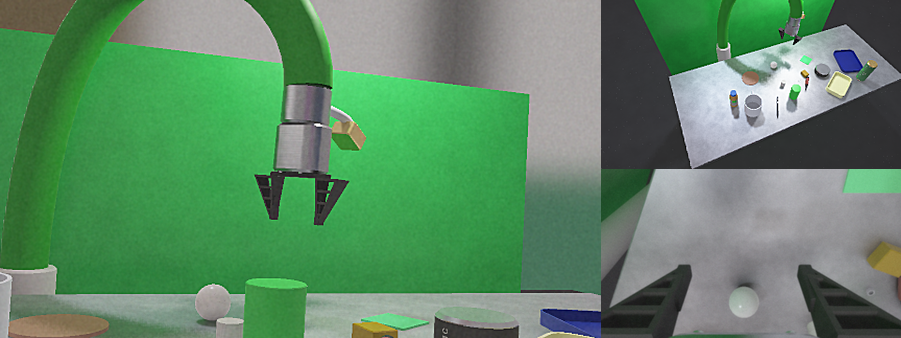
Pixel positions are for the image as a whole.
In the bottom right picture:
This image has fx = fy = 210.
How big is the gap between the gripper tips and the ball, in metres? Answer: 0.14
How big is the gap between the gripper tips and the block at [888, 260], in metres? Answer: 0.20
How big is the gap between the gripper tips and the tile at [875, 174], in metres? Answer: 0.17
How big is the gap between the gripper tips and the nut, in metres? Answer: 0.25
